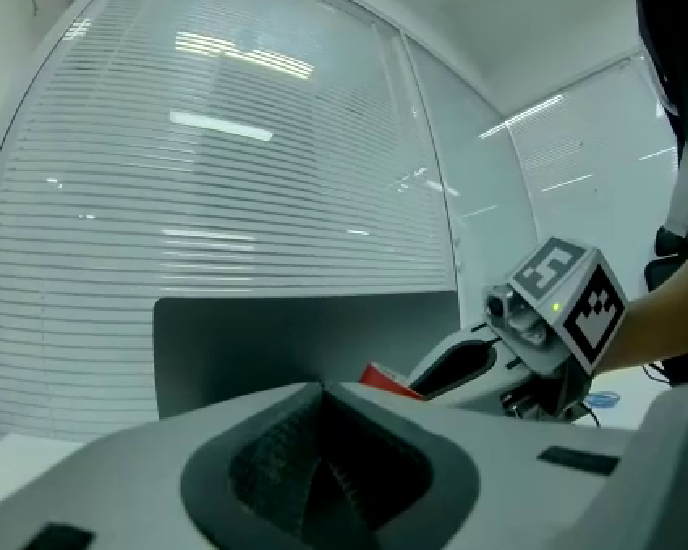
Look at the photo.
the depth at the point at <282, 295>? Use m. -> The camera is 0.481 meters from the point at <282, 295>.
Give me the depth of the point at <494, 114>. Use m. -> 1.493 meters.
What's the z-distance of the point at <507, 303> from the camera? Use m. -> About 0.190 meters.
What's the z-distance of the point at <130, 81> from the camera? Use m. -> Close to 0.310 meters.
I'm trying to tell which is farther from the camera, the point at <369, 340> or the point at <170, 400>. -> The point at <369, 340> lies farther out.
